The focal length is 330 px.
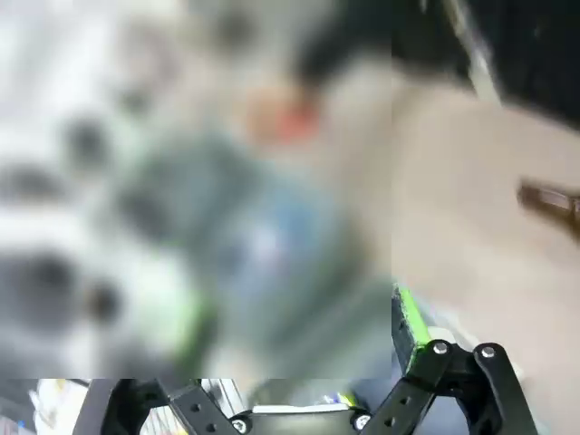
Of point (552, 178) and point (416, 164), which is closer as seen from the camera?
point (552, 178)

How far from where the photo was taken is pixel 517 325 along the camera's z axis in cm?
28.3

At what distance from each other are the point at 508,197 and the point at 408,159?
19.5 centimetres

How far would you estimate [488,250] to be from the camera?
354mm

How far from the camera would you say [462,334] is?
31.9cm

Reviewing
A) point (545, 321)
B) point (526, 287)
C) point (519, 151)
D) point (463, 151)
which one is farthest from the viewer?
point (463, 151)

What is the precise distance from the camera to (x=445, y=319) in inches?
13.58

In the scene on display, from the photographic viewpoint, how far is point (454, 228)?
403 mm

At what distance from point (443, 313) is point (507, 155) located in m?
0.252

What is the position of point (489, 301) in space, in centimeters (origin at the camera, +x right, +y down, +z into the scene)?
(22.6, 8.8, 32.0)

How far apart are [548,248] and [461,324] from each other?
0.140 meters

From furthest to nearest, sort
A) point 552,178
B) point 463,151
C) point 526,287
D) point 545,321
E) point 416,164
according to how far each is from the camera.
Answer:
point 416,164, point 463,151, point 552,178, point 526,287, point 545,321

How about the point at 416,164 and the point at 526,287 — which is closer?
the point at 526,287

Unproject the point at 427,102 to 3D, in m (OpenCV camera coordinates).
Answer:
(0.266, -0.236, 0.576)

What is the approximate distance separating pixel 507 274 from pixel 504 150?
20.0 cm

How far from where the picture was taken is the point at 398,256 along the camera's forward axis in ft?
1.434

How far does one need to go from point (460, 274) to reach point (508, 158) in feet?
0.636

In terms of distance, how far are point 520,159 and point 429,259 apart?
0.204 metres

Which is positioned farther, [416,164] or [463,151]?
[416,164]

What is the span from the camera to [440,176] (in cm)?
46.4

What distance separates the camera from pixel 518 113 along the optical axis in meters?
0.422

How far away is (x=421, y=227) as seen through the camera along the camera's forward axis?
0.438 metres

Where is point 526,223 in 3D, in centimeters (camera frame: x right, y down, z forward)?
(29.2, -0.1, 33.7)
